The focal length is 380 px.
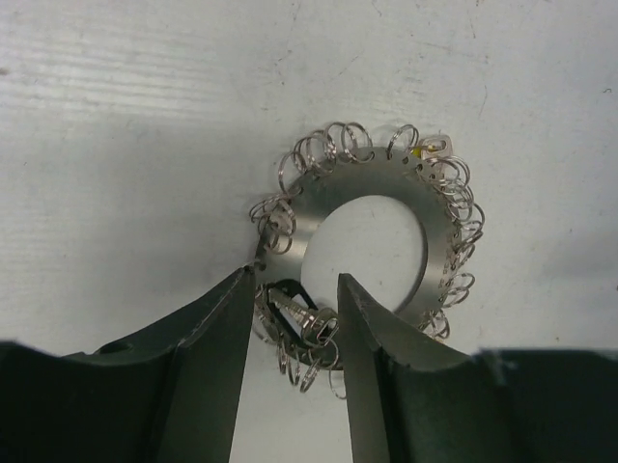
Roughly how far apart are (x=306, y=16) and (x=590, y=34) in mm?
215

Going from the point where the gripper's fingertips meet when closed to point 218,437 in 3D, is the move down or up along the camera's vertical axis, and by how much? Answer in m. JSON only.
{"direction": "down", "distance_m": 0.035}

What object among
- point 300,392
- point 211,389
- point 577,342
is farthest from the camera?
point 577,342

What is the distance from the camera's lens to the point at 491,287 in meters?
0.283

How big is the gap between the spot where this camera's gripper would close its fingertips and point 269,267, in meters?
0.056

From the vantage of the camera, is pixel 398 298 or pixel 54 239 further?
pixel 398 298

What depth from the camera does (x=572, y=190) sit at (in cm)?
29.3

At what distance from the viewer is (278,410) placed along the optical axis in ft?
0.759

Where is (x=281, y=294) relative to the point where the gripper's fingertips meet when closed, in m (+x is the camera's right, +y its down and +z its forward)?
(-0.009, 0.014, 0.055)

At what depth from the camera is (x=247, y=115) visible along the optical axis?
182mm

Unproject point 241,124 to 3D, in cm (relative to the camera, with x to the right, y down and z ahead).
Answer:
(-3.1, -5.3, 18.2)

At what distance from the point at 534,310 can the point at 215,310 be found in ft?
0.992

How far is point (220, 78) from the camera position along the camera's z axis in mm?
173

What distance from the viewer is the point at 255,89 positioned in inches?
7.08

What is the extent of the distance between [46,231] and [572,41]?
0.332 metres

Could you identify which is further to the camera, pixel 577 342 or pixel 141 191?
pixel 577 342

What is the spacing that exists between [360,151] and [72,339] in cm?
17.0

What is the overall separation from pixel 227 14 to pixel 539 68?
0.679 ft

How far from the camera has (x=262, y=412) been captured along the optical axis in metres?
0.227

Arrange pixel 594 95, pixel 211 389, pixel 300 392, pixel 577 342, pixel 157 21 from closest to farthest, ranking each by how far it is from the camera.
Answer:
pixel 211 389, pixel 157 21, pixel 300 392, pixel 594 95, pixel 577 342

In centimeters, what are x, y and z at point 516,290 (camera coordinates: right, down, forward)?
(16.4, 4.3, 29.5)

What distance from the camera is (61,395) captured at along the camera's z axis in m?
0.041

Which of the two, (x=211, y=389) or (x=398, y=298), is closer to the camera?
(x=211, y=389)

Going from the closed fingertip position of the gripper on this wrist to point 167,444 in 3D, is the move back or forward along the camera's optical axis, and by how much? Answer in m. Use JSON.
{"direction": "back", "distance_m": 0.081}

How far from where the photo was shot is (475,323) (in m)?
0.285

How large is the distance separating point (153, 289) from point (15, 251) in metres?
0.058

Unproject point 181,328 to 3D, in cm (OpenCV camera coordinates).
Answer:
(-2.9, 2.1, 8.8)
